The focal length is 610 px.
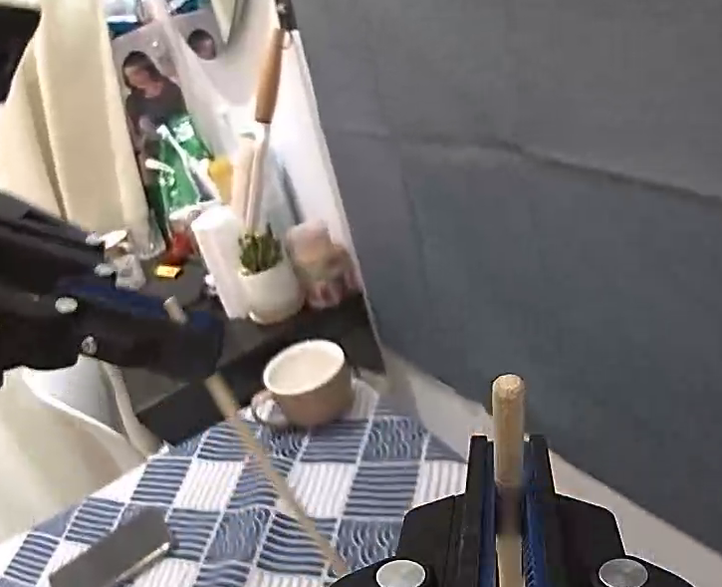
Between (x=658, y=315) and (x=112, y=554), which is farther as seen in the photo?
(x=112, y=554)

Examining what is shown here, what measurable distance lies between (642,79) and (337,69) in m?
0.404

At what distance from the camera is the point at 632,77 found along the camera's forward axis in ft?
1.009

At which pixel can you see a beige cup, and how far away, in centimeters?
[308, 385], 69.7 centimeters

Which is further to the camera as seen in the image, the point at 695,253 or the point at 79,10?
the point at 79,10

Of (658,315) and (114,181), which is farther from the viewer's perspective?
(114,181)

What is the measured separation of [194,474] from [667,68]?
65.0 cm

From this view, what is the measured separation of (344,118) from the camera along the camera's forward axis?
26.58 inches

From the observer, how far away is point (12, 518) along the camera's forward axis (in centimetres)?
132.7

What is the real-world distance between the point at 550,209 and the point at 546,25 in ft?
0.440

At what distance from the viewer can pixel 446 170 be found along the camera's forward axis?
0.524 m

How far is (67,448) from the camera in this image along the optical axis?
1358mm

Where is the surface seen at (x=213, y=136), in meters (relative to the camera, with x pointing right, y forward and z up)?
(-0.309, 1.204, 0.316)

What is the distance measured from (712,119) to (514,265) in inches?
9.42

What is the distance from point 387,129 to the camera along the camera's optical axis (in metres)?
0.590

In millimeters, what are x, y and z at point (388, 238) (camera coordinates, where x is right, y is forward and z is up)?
(31, 699, 62)

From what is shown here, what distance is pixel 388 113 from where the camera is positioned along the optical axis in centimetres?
57.7

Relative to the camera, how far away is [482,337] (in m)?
0.598

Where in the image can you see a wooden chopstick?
(509, 539)
